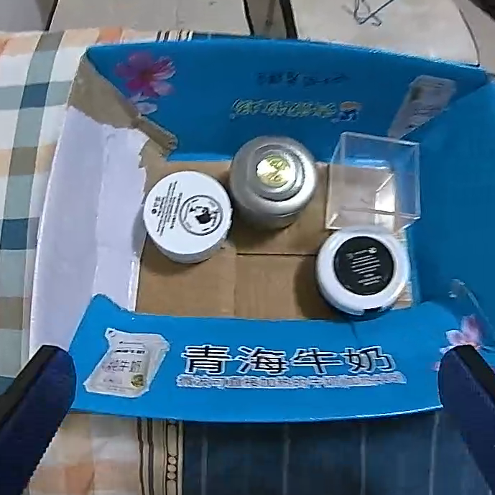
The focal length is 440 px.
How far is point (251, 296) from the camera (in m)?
0.35
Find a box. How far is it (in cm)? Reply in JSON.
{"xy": [246, 334], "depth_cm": 32.2}
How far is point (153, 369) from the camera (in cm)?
26.9
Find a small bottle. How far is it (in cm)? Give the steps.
Pixel: (274, 169)
Opposite edges: (272, 136), (272, 228)
Size in the image = 228 - 136 = 92 px
Actual size ~ 7.1 cm
Depth = focal length * actual size / size in the image = 440 * 7.1 / 92 = 34.0 cm
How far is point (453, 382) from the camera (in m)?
0.10
